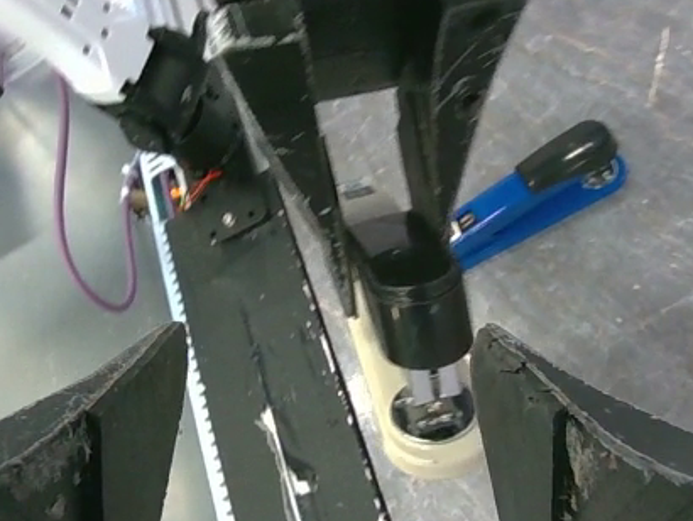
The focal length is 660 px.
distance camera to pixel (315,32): 7 in.
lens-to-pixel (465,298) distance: 7 in.
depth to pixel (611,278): 18 in.
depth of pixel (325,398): 20 in.
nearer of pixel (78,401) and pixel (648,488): Pixel (648,488).
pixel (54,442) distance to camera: 3 in.
